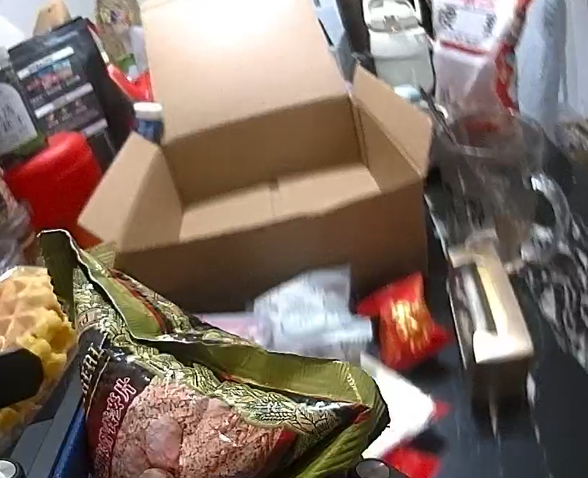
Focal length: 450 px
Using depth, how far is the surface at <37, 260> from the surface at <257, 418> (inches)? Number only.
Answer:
15
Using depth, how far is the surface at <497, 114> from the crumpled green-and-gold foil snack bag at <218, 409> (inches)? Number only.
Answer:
18
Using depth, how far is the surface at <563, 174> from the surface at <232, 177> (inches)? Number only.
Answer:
16
